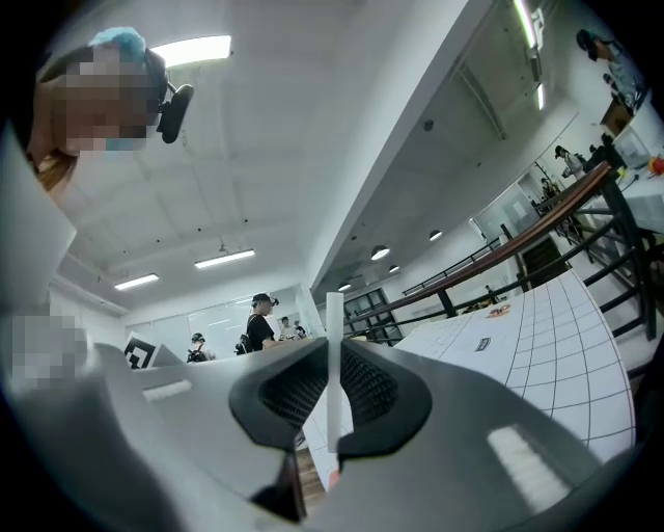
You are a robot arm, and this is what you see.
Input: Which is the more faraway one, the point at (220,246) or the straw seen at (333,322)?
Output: the point at (220,246)
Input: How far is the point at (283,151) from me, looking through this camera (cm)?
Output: 191.8 cm
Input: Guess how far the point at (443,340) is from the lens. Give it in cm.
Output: 58.7 cm
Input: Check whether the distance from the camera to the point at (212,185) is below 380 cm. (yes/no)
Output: yes
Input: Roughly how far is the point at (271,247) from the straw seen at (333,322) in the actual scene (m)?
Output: 3.844 m
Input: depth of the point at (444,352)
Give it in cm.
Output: 48.2 cm
